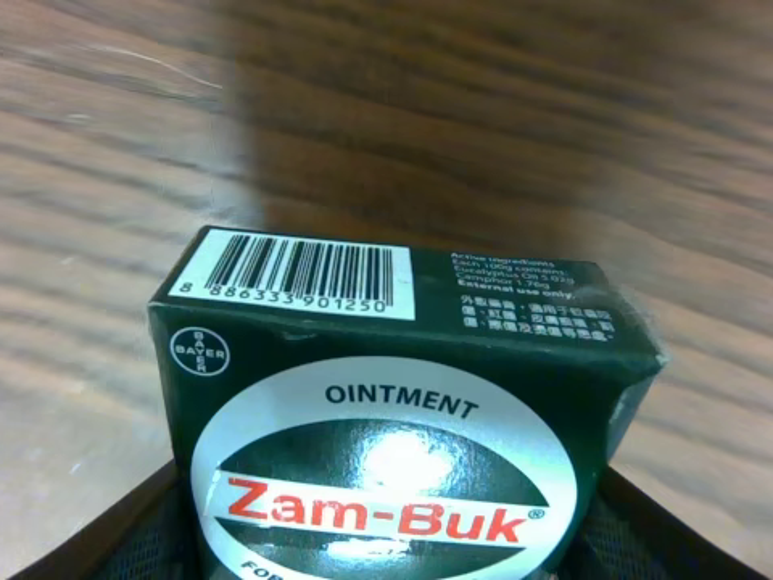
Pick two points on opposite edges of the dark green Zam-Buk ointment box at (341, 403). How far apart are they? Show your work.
Physical size ≈ 5.9 cm
Opposite edges: (166, 403), (638, 403)
Apparent size = 638 − 166 = 472 px
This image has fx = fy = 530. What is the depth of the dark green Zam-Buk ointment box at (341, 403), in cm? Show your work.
Distance from the camera = focal length × physical size / apparent size = 530 × 5.9 / 472 = 6.6 cm
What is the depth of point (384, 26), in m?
0.090
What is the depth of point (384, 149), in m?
0.101
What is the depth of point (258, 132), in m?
0.100
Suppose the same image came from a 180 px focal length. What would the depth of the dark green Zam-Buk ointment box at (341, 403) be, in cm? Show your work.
Distance from the camera = focal length × physical size / apparent size = 180 × 5.9 / 472 = 2.2 cm
